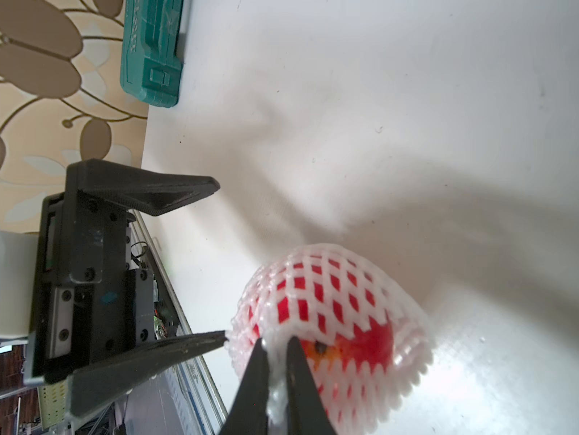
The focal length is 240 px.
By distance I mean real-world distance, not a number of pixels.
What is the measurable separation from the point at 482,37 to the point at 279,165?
0.427 feet

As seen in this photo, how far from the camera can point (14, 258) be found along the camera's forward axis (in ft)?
0.448

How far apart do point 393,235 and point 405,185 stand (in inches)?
1.01

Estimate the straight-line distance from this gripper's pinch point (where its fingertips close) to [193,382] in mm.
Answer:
326

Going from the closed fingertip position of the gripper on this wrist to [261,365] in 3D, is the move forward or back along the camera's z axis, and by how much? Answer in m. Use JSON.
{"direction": "back", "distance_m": 0.017}

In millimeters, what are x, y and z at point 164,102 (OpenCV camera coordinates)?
(-187, -160, 348)

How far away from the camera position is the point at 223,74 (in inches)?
10.07

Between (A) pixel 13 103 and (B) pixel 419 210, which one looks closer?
(B) pixel 419 210

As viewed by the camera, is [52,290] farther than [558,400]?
Yes

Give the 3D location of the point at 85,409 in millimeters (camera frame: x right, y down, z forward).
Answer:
(-105, 92, 119)

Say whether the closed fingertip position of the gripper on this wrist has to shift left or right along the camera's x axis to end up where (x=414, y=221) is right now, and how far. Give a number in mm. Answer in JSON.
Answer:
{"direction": "right", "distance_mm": 70}

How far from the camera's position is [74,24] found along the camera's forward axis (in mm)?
424

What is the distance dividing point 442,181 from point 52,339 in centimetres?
22.5

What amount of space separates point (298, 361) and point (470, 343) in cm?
8.8

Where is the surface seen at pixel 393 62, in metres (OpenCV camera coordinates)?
(0.056, -0.078, 0.135)

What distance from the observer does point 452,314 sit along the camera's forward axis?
0.123 m

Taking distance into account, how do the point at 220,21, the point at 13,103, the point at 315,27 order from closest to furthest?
the point at 315,27 → the point at 220,21 → the point at 13,103

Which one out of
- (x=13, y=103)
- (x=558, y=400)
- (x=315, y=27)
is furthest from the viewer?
(x=13, y=103)

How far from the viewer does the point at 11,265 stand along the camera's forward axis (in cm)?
13.5

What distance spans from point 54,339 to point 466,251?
222mm

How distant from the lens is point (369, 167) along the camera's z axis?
0.145 m

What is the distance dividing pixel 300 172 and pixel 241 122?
92mm

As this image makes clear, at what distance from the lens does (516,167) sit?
0.104 m

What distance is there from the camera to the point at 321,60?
16.7 cm

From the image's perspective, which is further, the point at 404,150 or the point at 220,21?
the point at 220,21

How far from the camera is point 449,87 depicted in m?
0.118

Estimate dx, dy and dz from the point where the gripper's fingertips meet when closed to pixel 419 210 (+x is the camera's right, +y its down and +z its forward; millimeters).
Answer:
(72, -53, 32)
